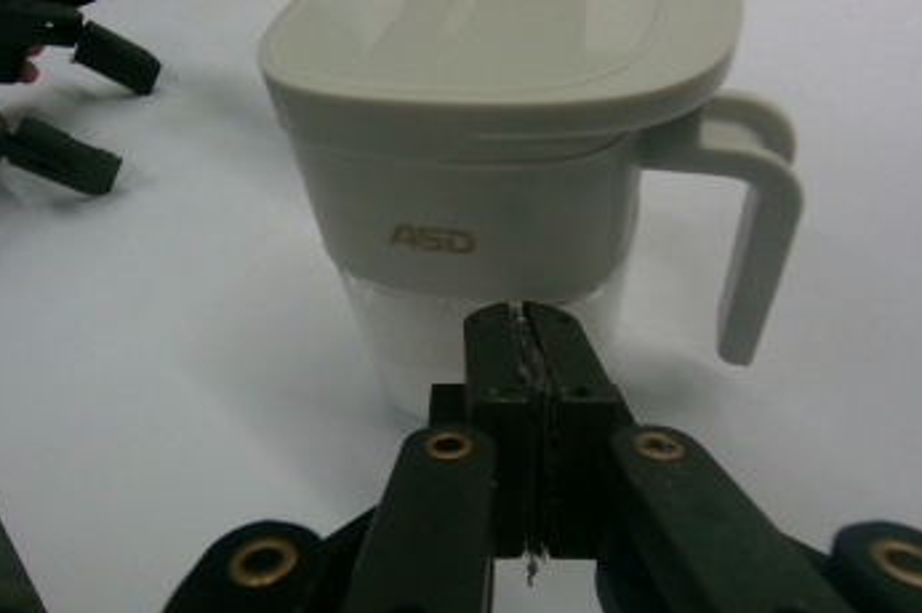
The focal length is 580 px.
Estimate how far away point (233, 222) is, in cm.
25.7
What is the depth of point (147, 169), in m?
0.289
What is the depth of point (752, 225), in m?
0.125
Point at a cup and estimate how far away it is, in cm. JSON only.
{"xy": [483, 115], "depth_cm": 9.0}
